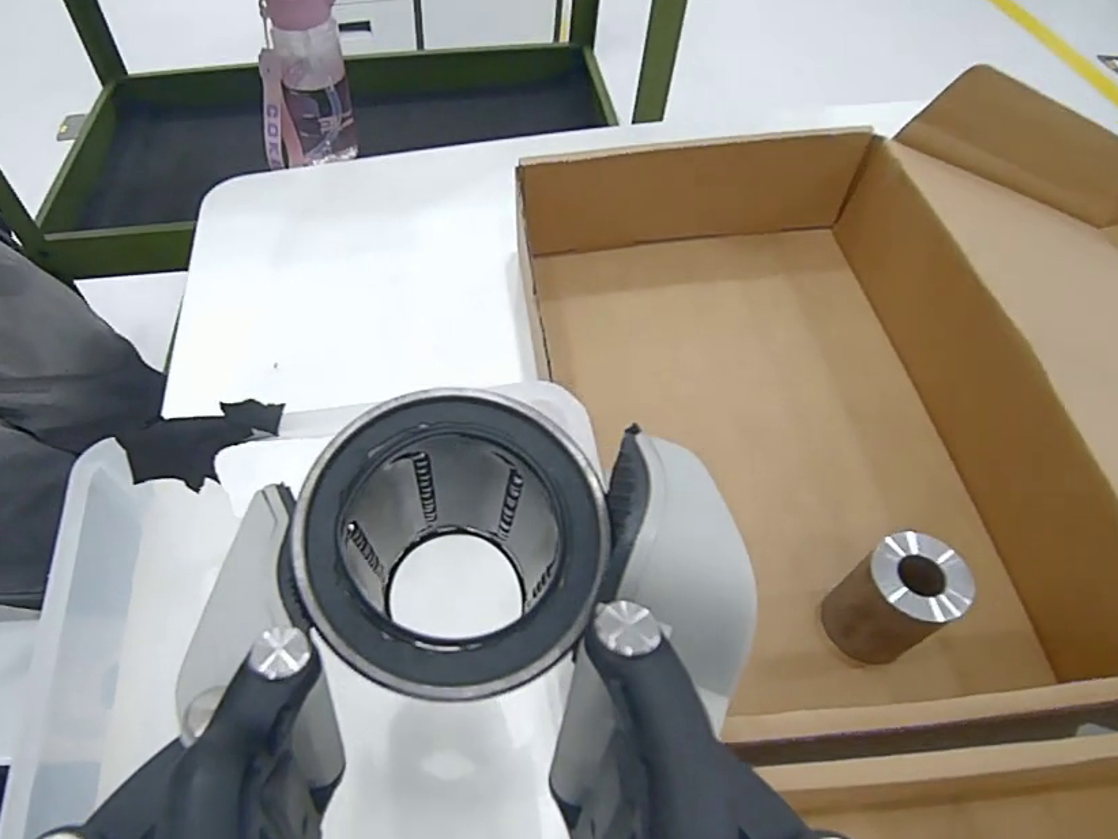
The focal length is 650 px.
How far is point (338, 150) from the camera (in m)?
0.795
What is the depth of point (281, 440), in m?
0.254
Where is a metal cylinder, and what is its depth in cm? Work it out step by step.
Location: (913, 586)
Edges: (846, 653), (951, 548)
Apparent span = √((951 − 846)² + (653 − 548)²) = 148 px
True span ≈ 6.0 cm
Distance from the camera = focal length × true span / apparent span = 650 × 6.0 / 148 = 26.4 cm
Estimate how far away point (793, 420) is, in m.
0.342
